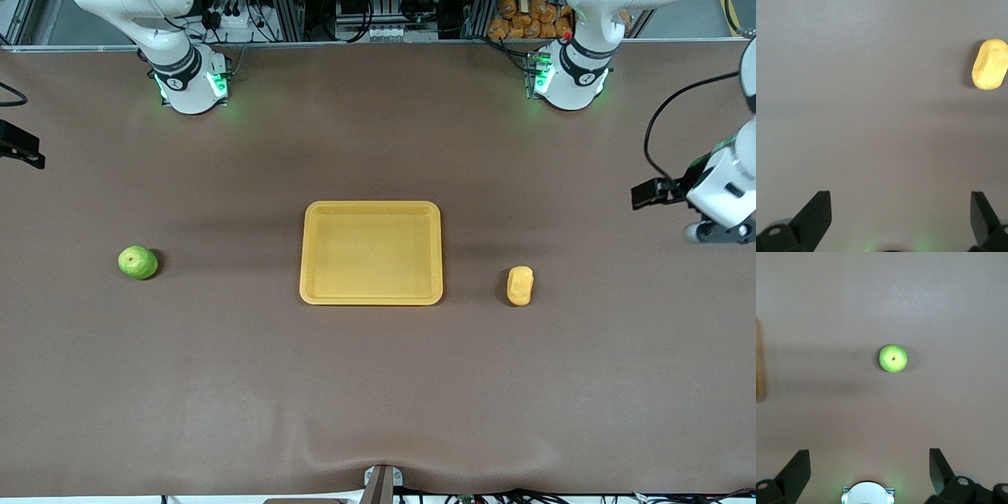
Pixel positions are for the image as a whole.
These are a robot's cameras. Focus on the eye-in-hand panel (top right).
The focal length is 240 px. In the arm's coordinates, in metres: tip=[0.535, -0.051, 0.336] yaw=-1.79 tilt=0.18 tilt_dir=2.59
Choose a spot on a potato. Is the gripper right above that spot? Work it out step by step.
Potato: at (991, 63)
Where the gripper would land: (920, 105)
Gap right in the image ≈ 0.125 m
Gap up in the image ≈ 0.083 m
Image right, in the arm's axes = (cos(yaw), sin(yaw)) = (cos(-1.79), sin(-1.79)) = (-0.217, -0.976)
Image up, in the arm's axes = (-sin(yaw), cos(yaw)) = (0.976, -0.217)
Move = gap right × image right + gap up × image up = 0.125 × (-0.217, -0.976) + 0.083 × (0.976, -0.217) = (0.054, -0.140) m
New position = tip + move = (0.535, -0.051) + (0.054, -0.140) = (0.589, -0.191) m
Distance to move = √(0.054² + (-0.140)²) = 0.150 m
Lined up (within 0.02 m)? 0.150 ≥ 0.02, so no
